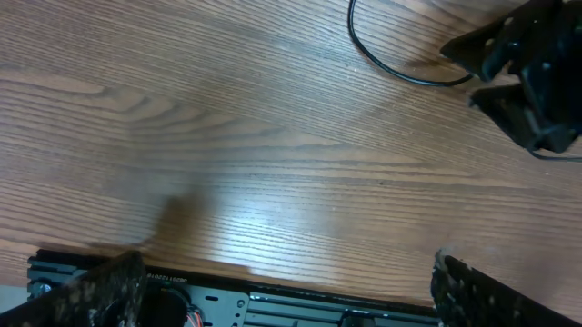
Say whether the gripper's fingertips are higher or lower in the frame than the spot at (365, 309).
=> Higher.
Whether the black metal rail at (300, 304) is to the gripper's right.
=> Yep.
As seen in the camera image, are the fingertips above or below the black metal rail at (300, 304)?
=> Above.
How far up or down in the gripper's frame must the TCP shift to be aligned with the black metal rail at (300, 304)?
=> 0.256 m down.
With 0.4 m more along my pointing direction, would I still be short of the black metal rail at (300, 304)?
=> Nope.
